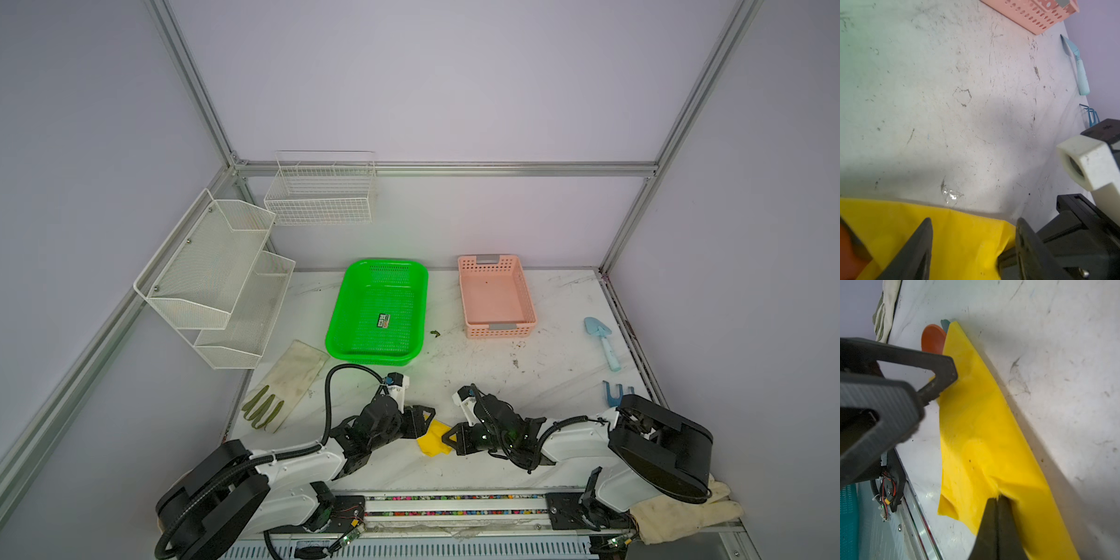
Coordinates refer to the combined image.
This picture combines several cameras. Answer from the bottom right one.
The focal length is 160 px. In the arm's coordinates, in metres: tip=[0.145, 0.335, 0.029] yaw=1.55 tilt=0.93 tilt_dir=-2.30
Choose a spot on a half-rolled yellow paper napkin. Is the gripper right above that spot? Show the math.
Half-rolled yellow paper napkin: pixel (980, 438)
Where the gripper would land: (1008, 498)
Gap right in the picture ≈ -0.008 m
Gap up in the picture ≈ 0.038 m
Picture right, in the arm's axes = (cos(yaw), sin(yaw)) = (cos(1.55), sin(1.55)) = (0.021, 1.000)
Picture up, in the arm's axes = (-sin(yaw), cos(yaw)) = (-1.000, 0.021)
Move = gap right × picture right + gap up × picture up = -0.008 × (0.021, 1.000) + 0.038 × (-1.000, 0.021) = (-0.038, -0.007) m
Goal = tip + move = (0.145, 0.335) + (-0.038, -0.007) = (0.107, 0.328) m
Length of the move = √((-0.038)² + (-0.007)²) = 0.039 m
Lined up (within 0.02 m)? 0.039 ≥ 0.02, so no
